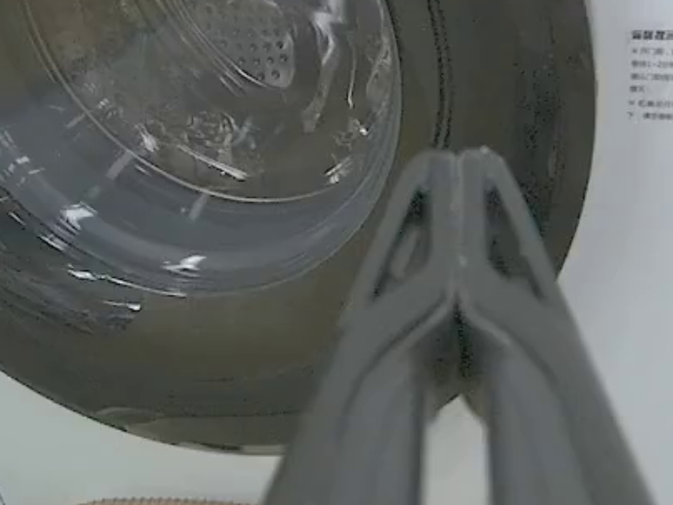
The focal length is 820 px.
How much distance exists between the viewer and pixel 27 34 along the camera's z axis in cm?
54.0

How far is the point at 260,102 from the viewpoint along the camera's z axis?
0.513m

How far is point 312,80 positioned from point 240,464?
0.950 ft

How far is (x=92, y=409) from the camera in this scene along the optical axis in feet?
1.871

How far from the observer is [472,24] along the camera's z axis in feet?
1.183

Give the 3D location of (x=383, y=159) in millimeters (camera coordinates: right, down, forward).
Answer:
(27, -54, 469)

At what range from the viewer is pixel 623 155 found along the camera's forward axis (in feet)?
1.319

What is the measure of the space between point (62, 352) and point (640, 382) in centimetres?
36.0

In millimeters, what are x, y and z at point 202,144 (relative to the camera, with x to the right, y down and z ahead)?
(-87, -71, 544)

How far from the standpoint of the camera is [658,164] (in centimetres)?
39.8

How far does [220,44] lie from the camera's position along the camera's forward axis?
19.71 inches

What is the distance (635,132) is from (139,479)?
466 millimetres

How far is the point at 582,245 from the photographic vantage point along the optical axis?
1.442 ft

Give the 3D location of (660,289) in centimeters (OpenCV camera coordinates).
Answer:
(17.7, 2.1, 43.9)

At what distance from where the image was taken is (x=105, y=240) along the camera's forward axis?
570 mm
